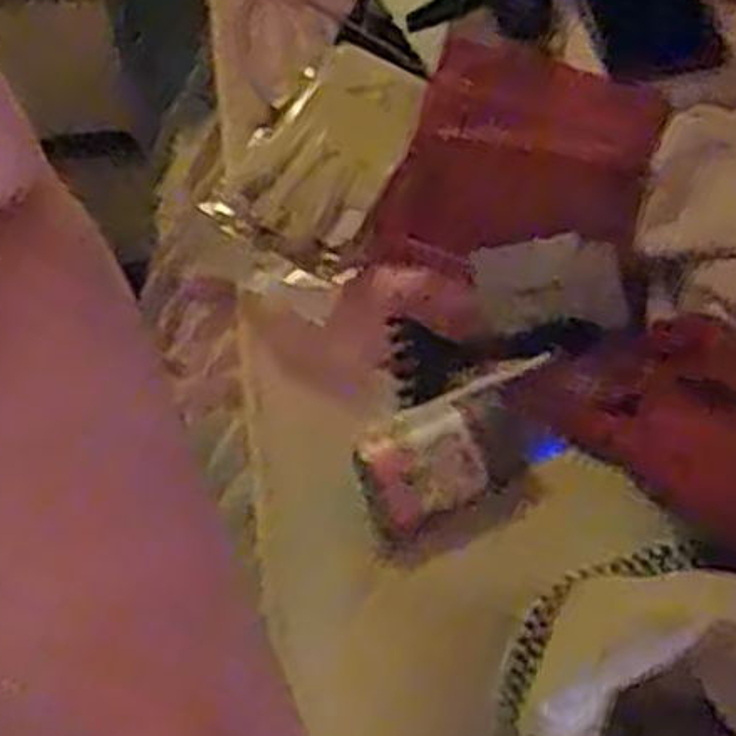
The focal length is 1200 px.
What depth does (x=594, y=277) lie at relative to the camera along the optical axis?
701 millimetres

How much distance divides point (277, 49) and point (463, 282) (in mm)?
228

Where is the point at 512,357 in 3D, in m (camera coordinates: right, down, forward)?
(0.084, -0.006, 0.691)

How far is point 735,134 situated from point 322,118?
0.875 ft

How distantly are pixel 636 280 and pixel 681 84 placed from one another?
4.84 inches

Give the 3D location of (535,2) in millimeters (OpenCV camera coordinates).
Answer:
(107, -234, 747)

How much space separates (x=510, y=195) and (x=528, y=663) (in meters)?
0.30

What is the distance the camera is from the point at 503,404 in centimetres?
67.6

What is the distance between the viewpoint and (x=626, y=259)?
2.296 ft

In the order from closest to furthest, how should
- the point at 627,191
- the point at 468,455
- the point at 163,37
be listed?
the point at 468,455 → the point at 627,191 → the point at 163,37

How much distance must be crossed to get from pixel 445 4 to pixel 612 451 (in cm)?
32.2

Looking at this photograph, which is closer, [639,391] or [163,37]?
[639,391]

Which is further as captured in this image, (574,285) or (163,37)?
(163,37)

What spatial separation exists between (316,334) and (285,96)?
0.559ft

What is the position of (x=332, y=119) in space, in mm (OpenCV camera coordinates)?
(-23, -164, 782)

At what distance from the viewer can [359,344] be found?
0.71 meters

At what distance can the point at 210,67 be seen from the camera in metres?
0.82

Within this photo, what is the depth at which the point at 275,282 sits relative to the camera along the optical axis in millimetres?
719

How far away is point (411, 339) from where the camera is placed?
0.70 meters

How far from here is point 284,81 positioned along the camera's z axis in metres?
0.78

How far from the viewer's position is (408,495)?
2.144 feet

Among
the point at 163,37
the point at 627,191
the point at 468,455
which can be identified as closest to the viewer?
the point at 468,455
